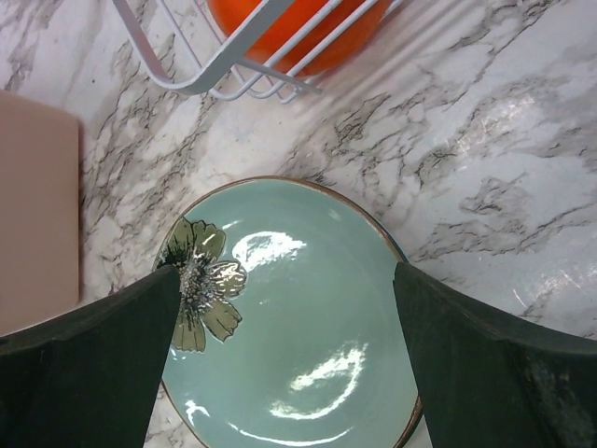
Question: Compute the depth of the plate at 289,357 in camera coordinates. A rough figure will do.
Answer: Maybe 24 cm.

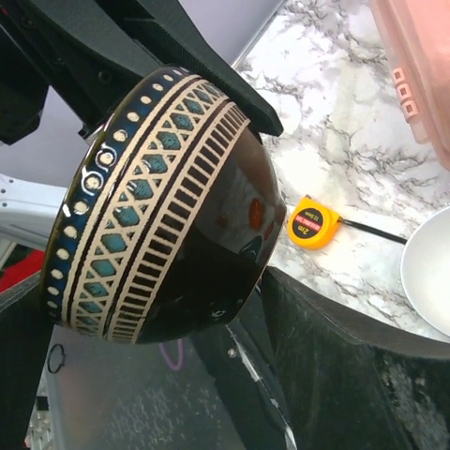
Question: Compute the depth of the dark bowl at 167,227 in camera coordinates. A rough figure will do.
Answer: Maybe 10 cm.

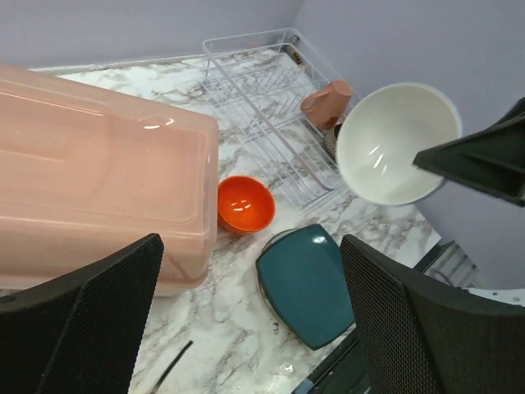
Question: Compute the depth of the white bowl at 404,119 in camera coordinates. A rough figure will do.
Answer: Maybe 32 cm.

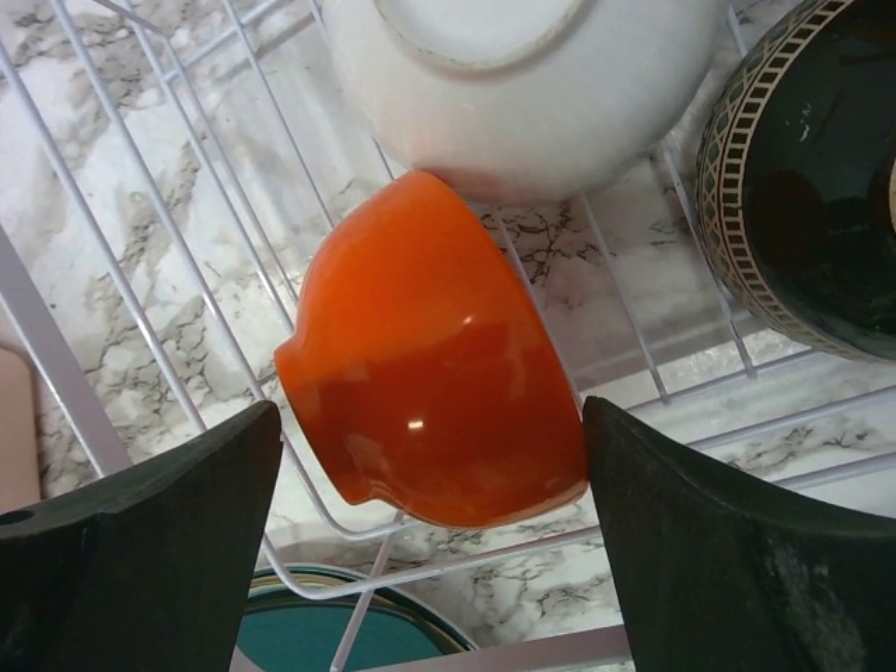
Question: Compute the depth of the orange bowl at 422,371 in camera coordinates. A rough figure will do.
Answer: Maybe 13 cm.

